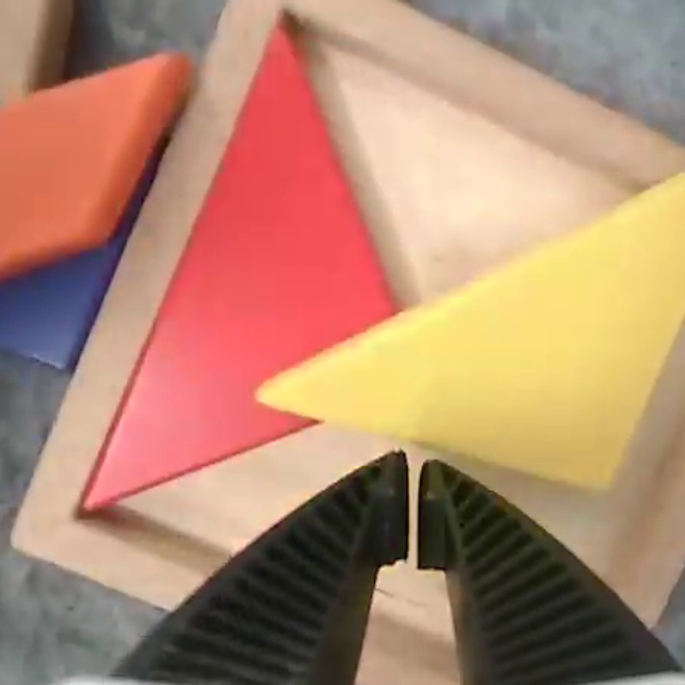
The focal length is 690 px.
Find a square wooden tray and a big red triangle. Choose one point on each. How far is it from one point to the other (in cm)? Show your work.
Square wooden tray: pixel (65, 544), depth ≈ 13.8 cm
Big red triangle: pixel (247, 339), depth ≈ 14.1 cm
Difference across the image ≈ 5.4 cm
Depth difference = 14.1 - 13.8 = 0.3 cm
Distance = sqrt(difference across the image^2 + depth difference^2) = sqrt(5.4^2 + 0.3^2) = 5.4 cm
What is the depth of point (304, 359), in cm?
14.2
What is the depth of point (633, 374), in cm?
14.2
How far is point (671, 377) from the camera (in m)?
0.145
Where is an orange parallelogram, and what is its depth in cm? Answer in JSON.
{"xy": [48, 152], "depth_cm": 12.4}
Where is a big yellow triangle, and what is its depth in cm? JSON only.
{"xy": [540, 360], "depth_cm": 14.1}
